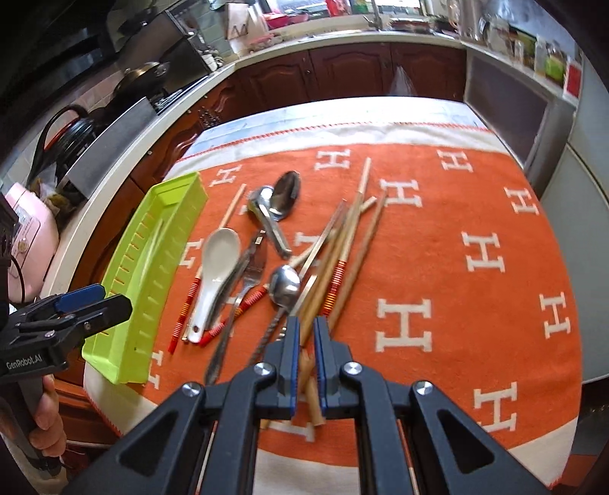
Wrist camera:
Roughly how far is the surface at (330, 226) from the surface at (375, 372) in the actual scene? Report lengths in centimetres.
17.8 cm
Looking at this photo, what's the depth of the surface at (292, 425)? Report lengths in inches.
Roughly 5.9 in.
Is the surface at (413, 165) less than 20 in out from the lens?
yes
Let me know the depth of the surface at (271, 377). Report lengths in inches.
2.9 in.
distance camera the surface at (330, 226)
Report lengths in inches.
9.3 in from the camera.
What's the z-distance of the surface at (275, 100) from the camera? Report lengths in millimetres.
It's roughly 949 mm from the lens.
